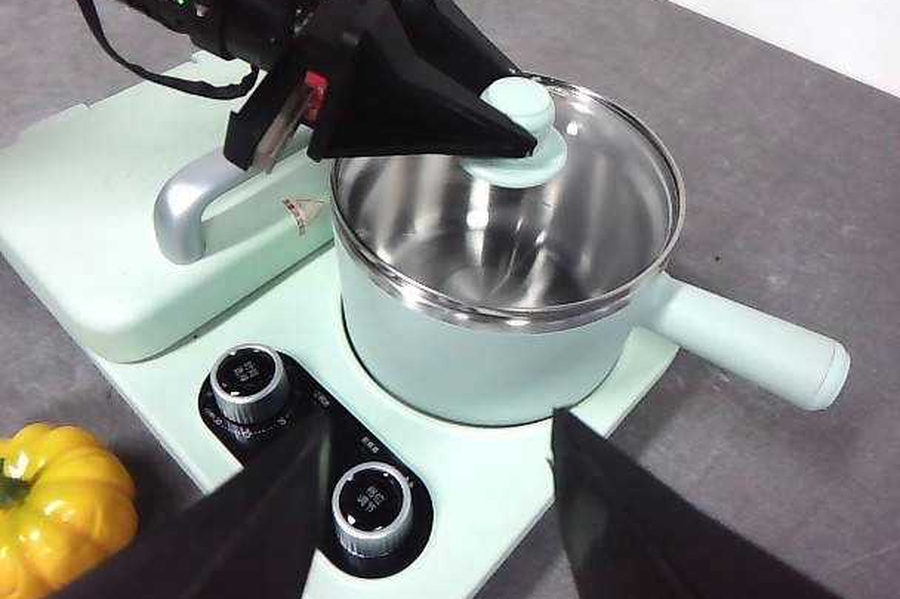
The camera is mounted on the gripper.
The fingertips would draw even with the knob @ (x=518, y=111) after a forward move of 168 mm.
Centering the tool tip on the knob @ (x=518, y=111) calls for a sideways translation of 32 mm to the right.
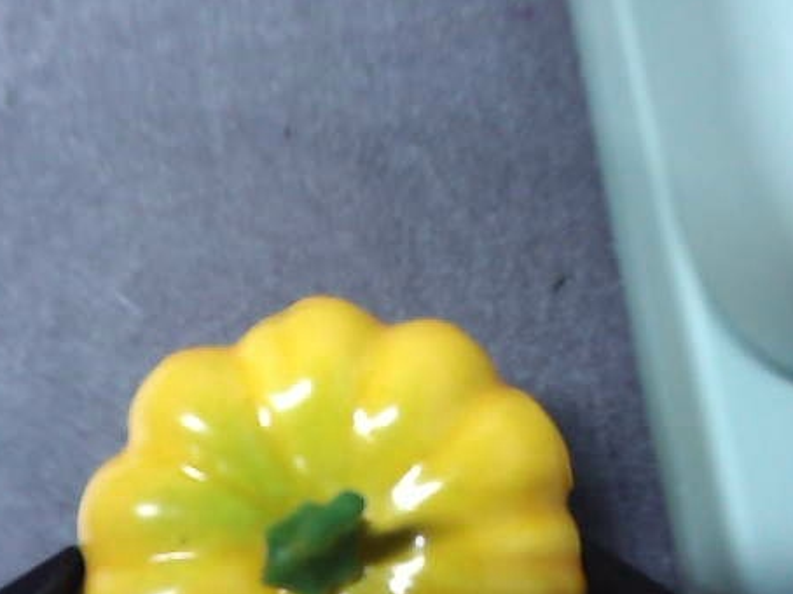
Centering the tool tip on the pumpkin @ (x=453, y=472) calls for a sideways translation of 17 mm to the right.
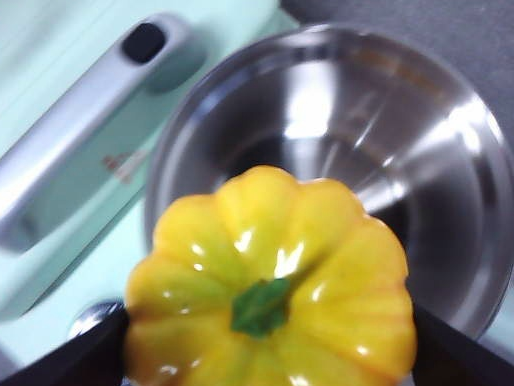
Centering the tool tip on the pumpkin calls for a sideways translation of 1 mm to the right.
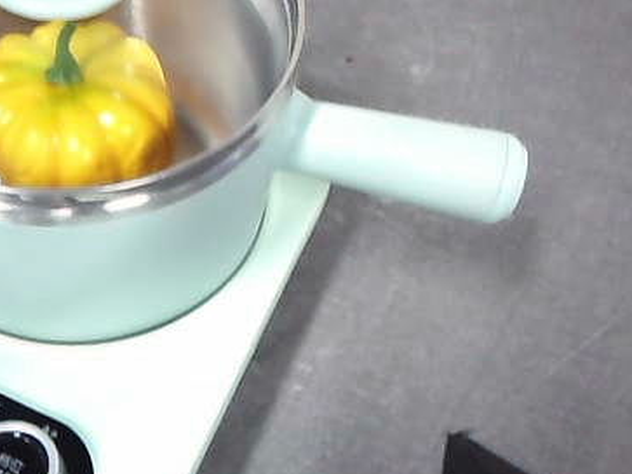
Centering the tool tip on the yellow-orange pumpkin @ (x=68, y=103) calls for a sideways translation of 50 mm to the left.
